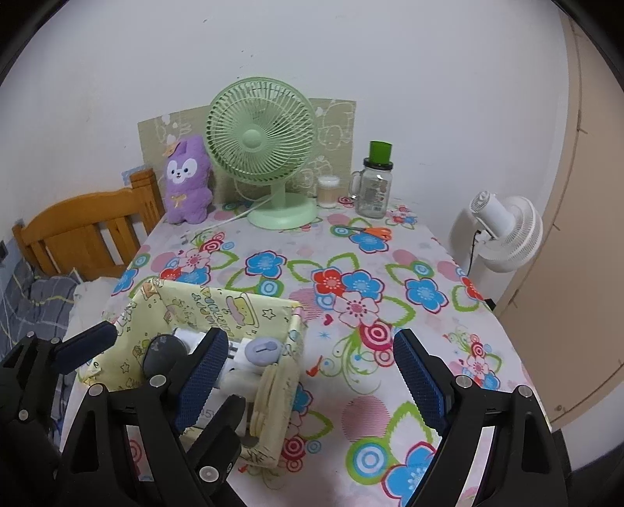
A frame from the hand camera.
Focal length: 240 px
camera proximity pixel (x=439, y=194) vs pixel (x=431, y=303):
Pixel (x=431, y=303).
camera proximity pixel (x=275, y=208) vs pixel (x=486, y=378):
Pixel (x=486, y=378).
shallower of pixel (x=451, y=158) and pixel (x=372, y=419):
Pixel (x=372, y=419).
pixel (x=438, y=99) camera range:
48.9 centimeters.
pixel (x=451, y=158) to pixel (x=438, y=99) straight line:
19.9 centimeters.
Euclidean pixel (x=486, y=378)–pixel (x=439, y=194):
63.5 centimeters.
